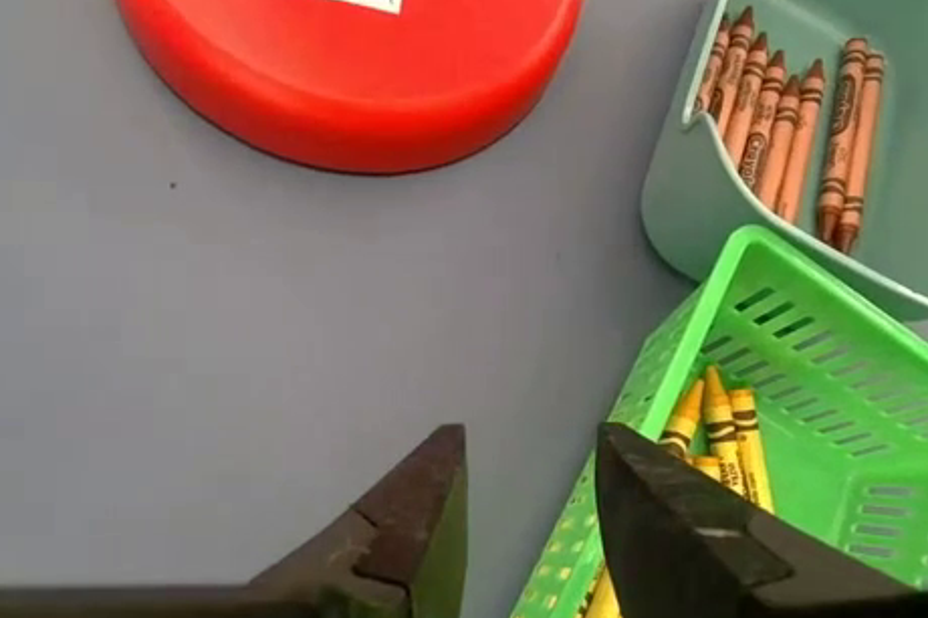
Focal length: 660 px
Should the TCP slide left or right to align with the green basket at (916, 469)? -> right
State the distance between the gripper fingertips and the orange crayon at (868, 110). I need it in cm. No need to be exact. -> 23 cm
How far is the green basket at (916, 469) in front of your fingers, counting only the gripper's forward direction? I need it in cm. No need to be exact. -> 8 cm
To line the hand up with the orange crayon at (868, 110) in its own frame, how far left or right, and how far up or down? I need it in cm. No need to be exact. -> right 14 cm, up 5 cm
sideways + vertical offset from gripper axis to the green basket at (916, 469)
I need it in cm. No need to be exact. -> right 13 cm, down 5 cm
